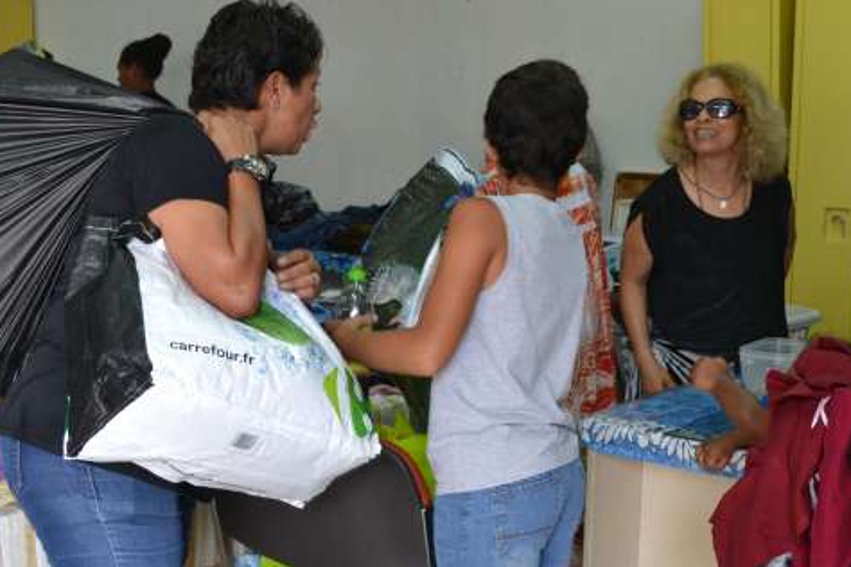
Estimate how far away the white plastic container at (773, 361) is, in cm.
235.7
